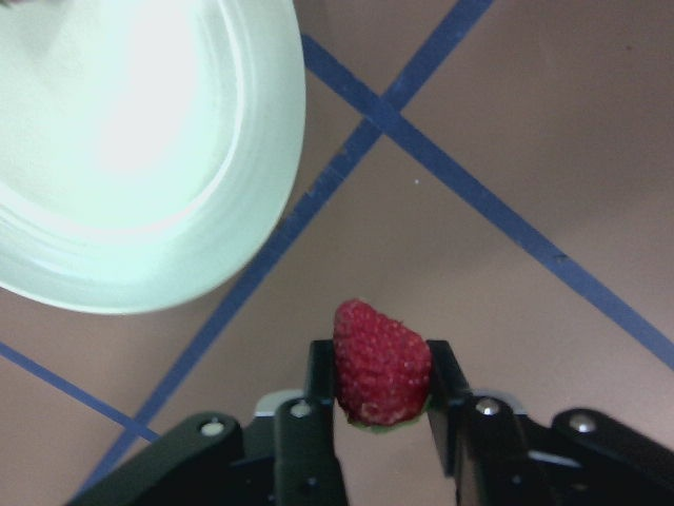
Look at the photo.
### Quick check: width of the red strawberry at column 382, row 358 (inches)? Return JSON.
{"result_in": 1.0}

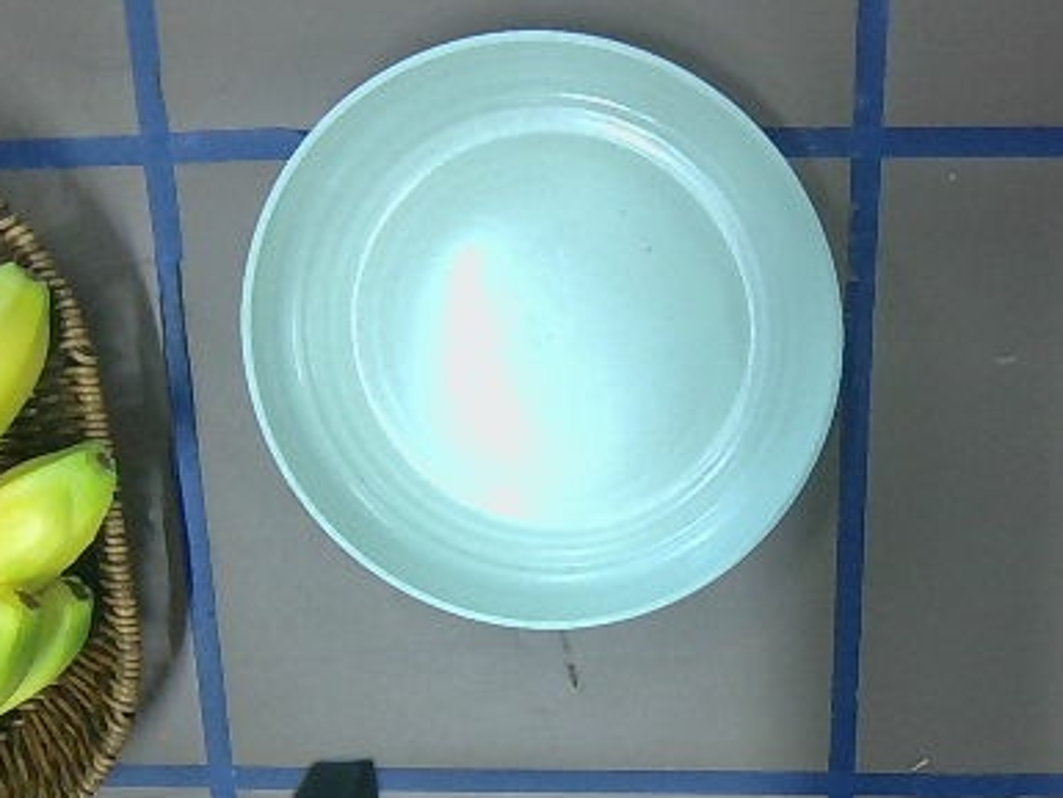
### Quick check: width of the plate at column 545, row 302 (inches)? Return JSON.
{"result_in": 7.8}

